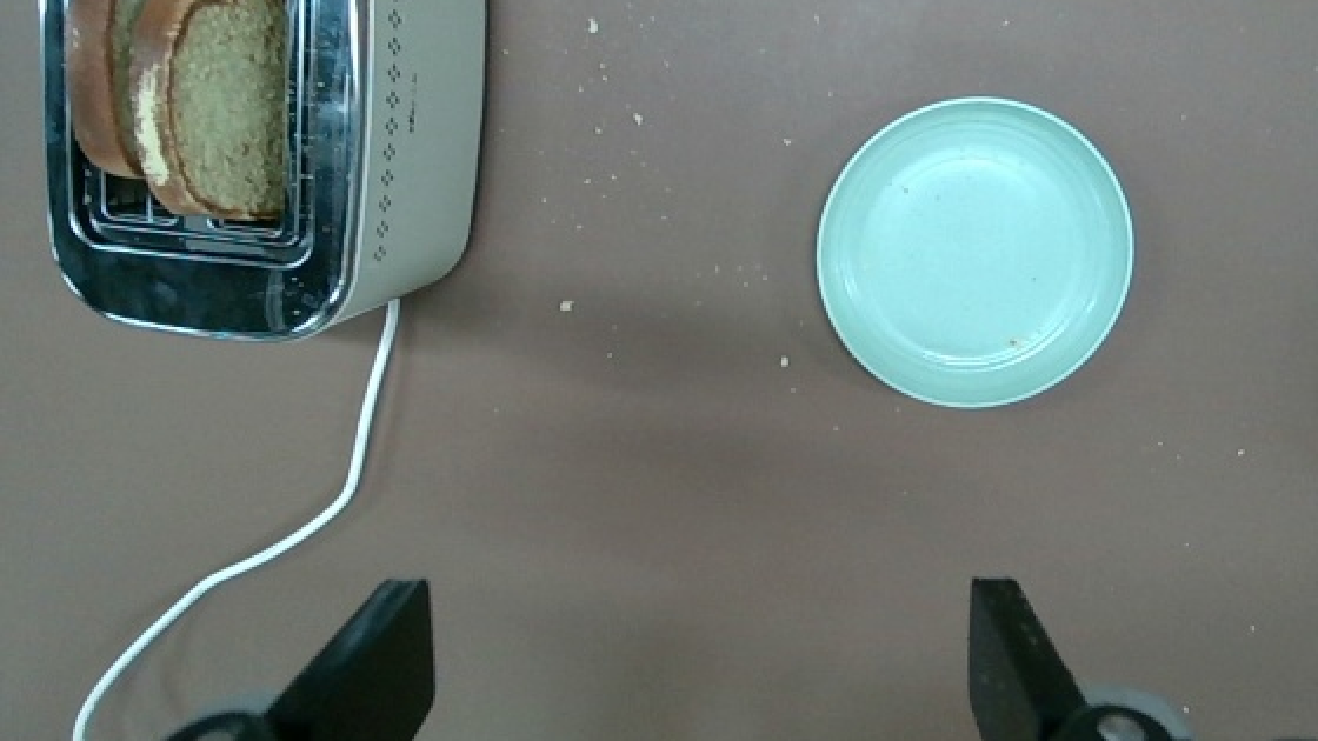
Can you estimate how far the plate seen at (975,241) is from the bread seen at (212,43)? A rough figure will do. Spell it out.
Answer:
forty-three centimetres
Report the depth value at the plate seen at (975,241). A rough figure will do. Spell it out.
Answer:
fifty-nine centimetres
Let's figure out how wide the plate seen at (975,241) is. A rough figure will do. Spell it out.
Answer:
twenty centimetres
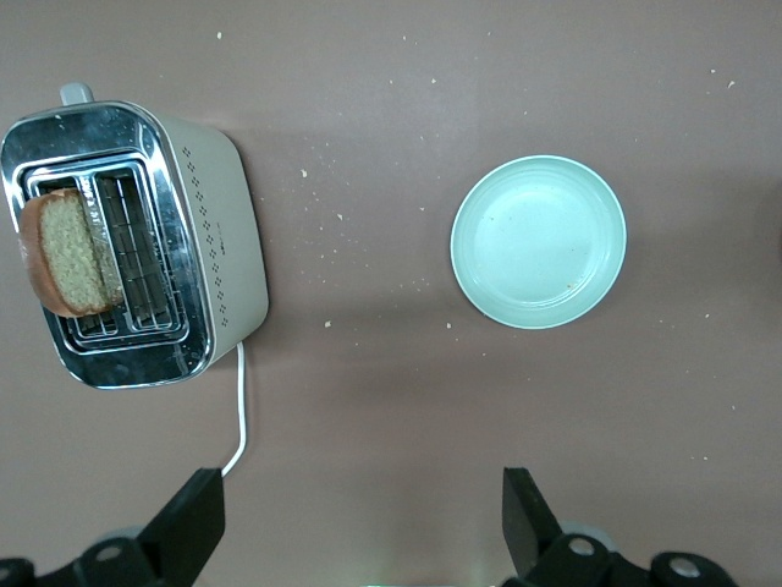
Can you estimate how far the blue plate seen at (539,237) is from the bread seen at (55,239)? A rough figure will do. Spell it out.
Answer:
forty-seven centimetres
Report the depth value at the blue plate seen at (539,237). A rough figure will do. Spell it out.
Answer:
fifty-five centimetres
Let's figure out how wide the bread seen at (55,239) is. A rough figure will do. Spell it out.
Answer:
five centimetres
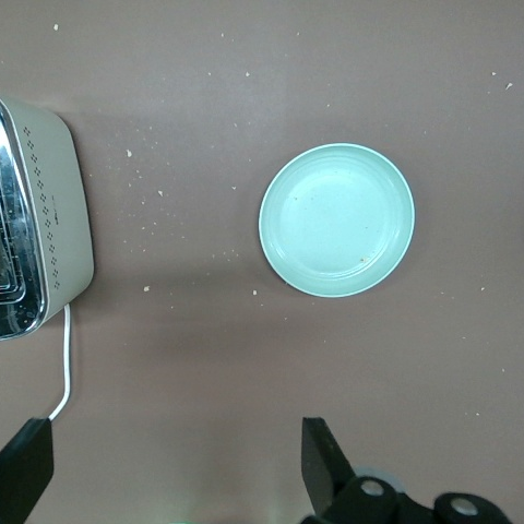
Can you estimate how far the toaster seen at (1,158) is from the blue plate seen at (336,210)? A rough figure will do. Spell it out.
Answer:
forty centimetres
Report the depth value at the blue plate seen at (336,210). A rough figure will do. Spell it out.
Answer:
fifty-five centimetres
